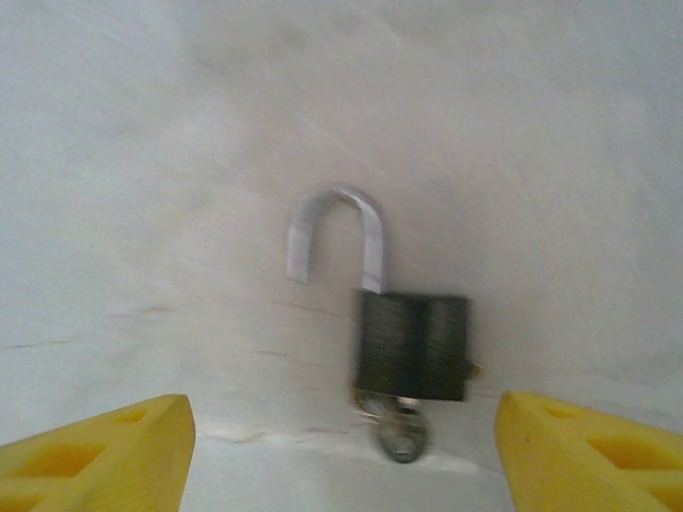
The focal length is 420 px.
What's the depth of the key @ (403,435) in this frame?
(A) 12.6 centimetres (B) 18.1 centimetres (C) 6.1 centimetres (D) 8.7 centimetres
A
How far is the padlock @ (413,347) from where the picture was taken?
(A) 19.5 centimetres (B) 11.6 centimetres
B
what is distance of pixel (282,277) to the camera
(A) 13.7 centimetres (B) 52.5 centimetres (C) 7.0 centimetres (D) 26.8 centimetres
A
